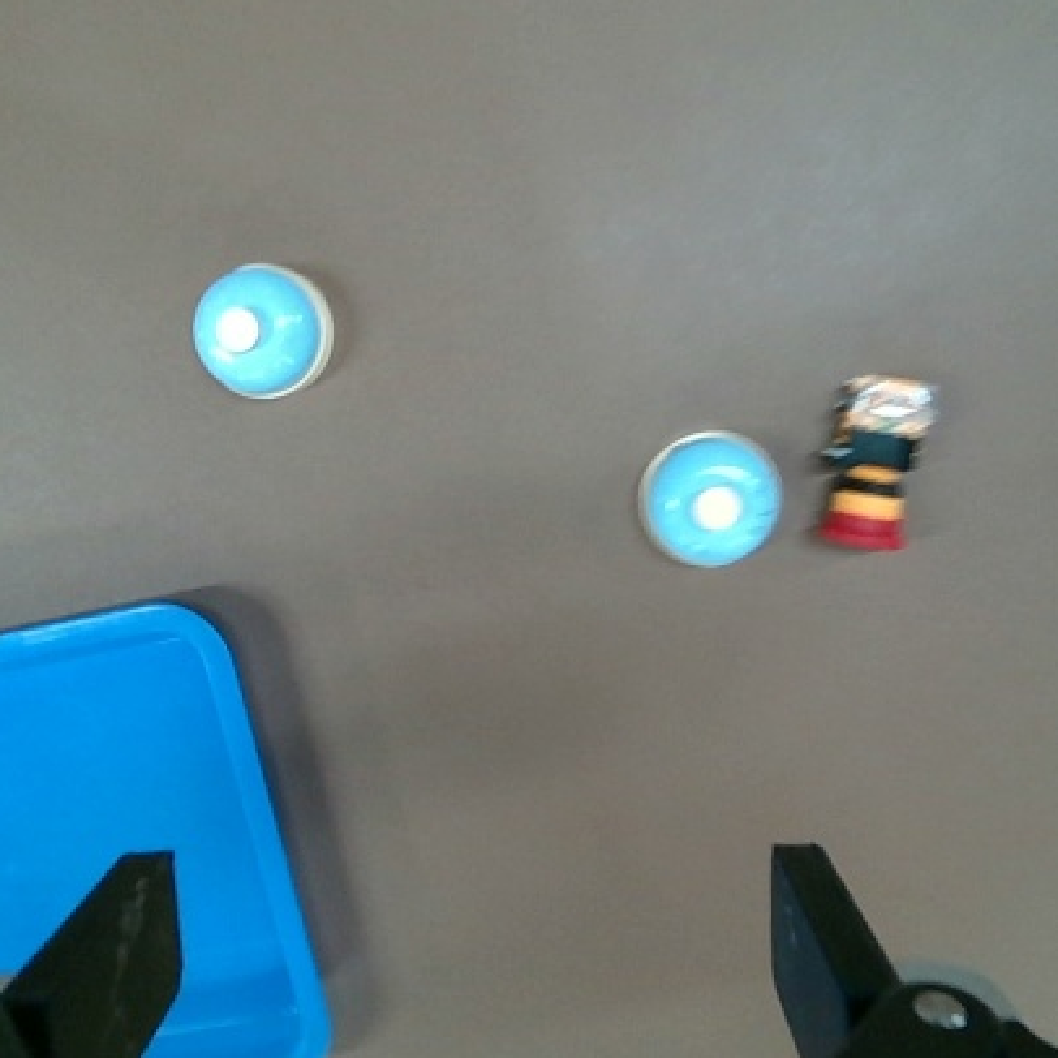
- If the robot turns its camera a little to the left, does the glossy blue dome-shaped bell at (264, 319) move toward the middle of the view?
= yes
- When adding a border on one side to centre the glossy blue dome-shaped bell, which side gets the border, left or right?
= left
